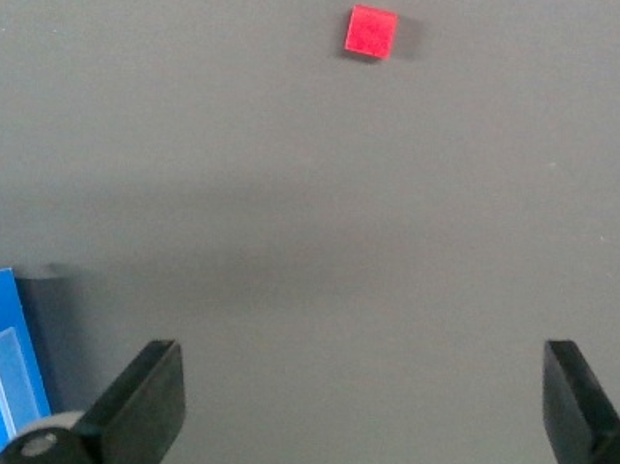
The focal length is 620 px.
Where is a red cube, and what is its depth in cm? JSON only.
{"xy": [372, 24], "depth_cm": 49.5}
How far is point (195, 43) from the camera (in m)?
0.532
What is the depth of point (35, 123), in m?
0.550
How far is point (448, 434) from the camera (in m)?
0.620
